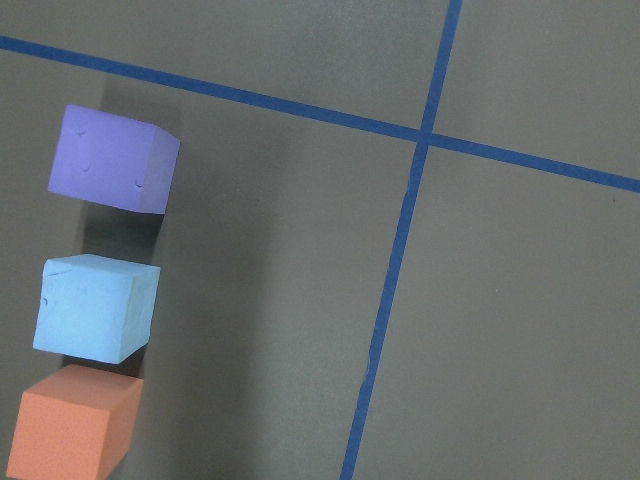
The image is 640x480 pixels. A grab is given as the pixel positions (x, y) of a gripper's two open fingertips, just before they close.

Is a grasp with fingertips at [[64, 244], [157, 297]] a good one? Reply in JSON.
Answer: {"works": true}

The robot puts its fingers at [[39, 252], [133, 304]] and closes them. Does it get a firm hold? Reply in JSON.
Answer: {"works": false, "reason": "finger_hits_object"}

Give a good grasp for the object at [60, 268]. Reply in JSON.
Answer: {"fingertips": [[126, 364], [145, 255]]}

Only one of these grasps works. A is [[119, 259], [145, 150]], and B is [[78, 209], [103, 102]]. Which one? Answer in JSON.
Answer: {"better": "B", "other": "finger_hits_object"}

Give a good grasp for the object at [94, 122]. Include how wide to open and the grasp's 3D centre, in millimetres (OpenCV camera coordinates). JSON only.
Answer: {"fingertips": [[113, 104], [127, 221]], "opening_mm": 85, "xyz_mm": [-146, -55, 337]}

